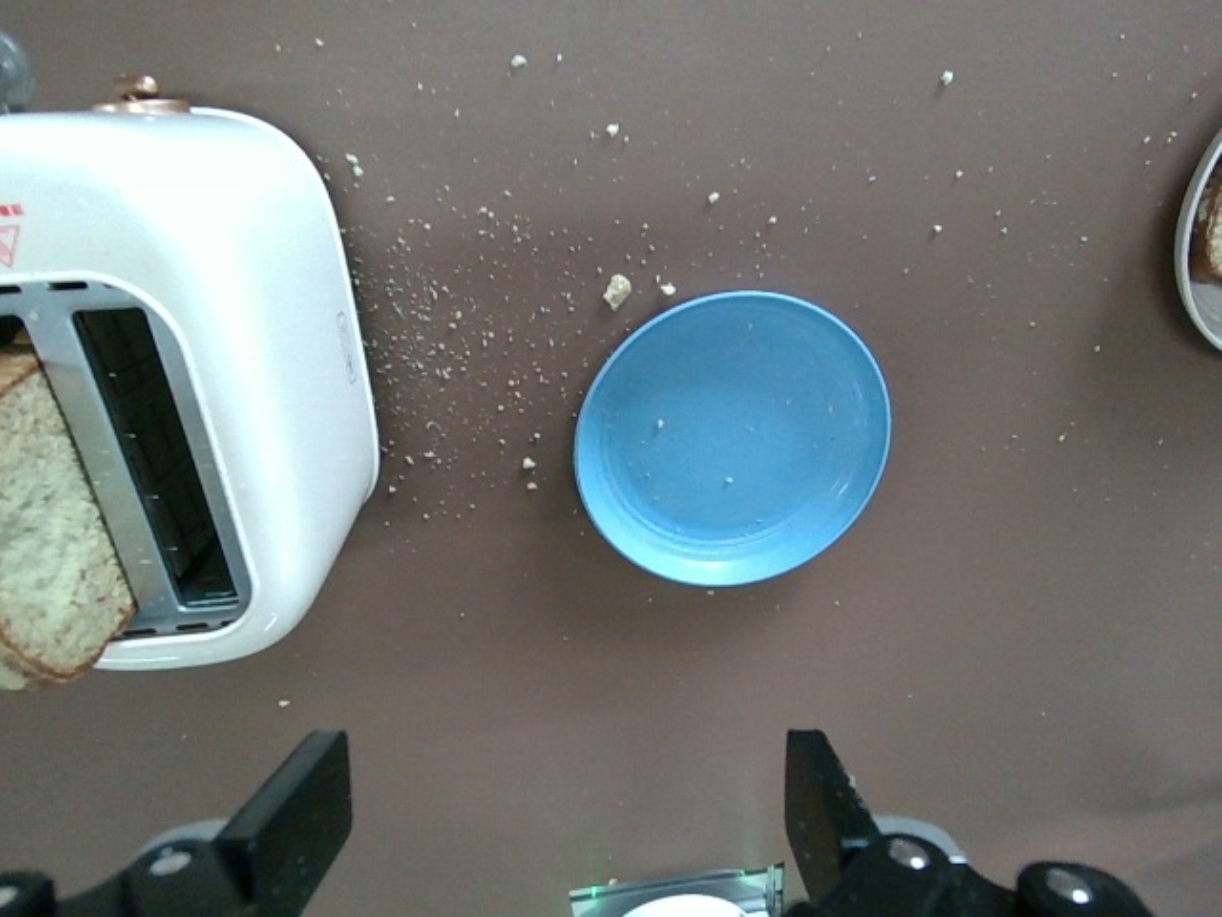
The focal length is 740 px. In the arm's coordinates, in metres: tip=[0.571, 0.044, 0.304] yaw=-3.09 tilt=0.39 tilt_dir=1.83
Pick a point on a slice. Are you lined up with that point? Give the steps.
Slice: pixel (65, 597)
Spot straight below the gripper: (554, 340)
Error right in the image ≈ -0.183 m
Error up in the image ≈ -0.030 m
Image right, in the arm's axes = (cos(yaw), sin(yaw)) = (cos(-3.09), sin(-3.09)) = (-0.999, -0.052)
Image up, in the arm's axes = (-sin(yaw), cos(yaw)) = (0.052, -0.999)
Move = error right · image right + error up · image up = -0.183 · (-0.999, -0.052) + (-0.030) · (0.052, -0.999) = (0.181, 0.039) m
New position = tip + move = (0.571, 0.044) + (0.181, 0.039) = (0.752, 0.083) m
Distance to move = √(0.181² + 0.039²) = 0.185 m
Lined up (within 0.02 m)? 0.185 ≥ 0.02, so no
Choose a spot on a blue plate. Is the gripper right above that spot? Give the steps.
Blue plate: pixel (736, 421)
Spot straight below the gripper: (554, 340)
Error right in the image ≈ 0.111 m
Error up in the image ≈ -0.056 m
Image right, in the arm's axes = (cos(yaw), sin(yaw)) = (cos(-3.09), sin(-3.09)) = (-0.999, -0.052)
Image up, in the arm's axes = (-sin(yaw), cos(yaw)) = (0.052, -0.999)
Move = error right · image right + error up · image up = 0.111 · (-0.999, -0.052) + (-0.056) · (0.052, -0.999) = (-0.114, 0.050) m
New position = tip + move = (0.571, 0.044) + (-0.114, 0.050) = (0.457, 0.094) m
Distance to move = √((-0.114)² + 0.050²) = 0.124 m
Lined up (within 0.02 m)? 0.124 ≥ 0.02, so no
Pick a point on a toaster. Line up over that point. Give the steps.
Toaster: pixel (176, 285)
Spot straight below the gripper: (554, 340)
Error right in the image ≈ -0.128 m
Error up in the image ≈ 0.074 m
Image right, in the arm's axes = (cos(yaw), sin(yaw)) = (cos(-3.09), sin(-3.09)) = (-0.999, -0.052)
Image up, in the arm's axes = (-sin(yaw), cos(yaw)) = (0.052, -0.999)
Move = error right · image right + error up · image up = -0.128 · (-0.999, -0.052) + 0.074 · (0.052, -0.999) = (0.132, -0.067) m
New position = tip + move = (0.571, 0.044) + (0.132, -0.067) = (0.703, -0.023) m
Distance to move = √(0.132² + (-0.067)²) = 0.148 m
Lined up already (within 0.02 m)? 0.148 ≥ 0.02, so no
